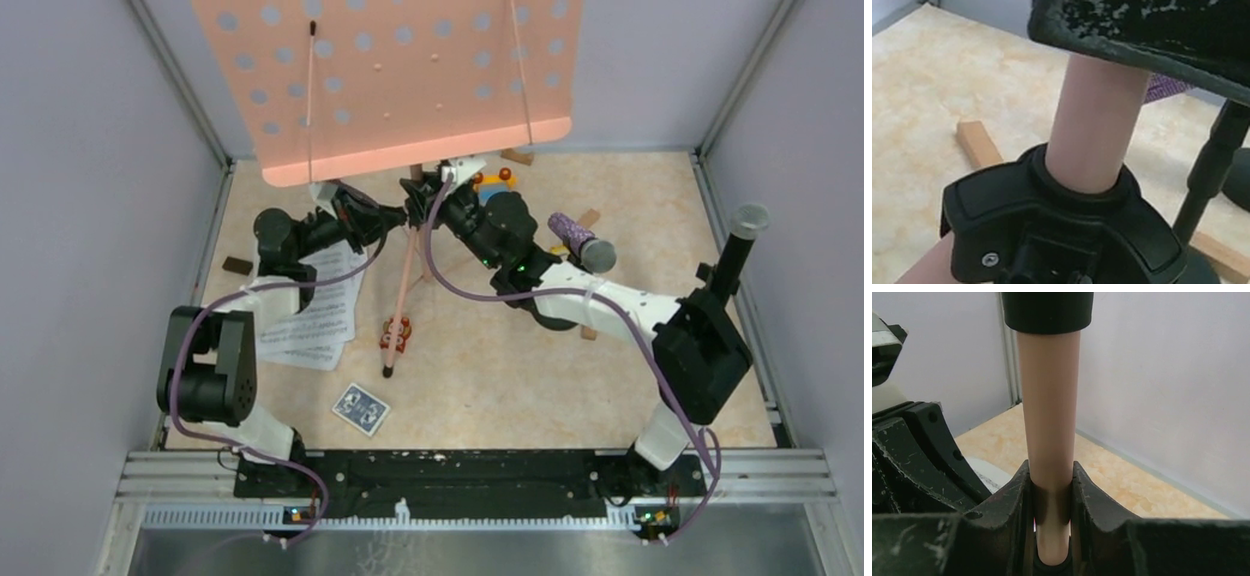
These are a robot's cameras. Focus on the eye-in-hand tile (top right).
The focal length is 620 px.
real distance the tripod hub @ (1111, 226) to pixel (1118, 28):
52 mm
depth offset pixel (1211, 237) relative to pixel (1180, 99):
-214 mm
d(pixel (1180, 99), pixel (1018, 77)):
208 mm
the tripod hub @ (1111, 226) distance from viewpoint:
148 mm
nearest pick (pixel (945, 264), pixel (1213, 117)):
pixel (945, 264)
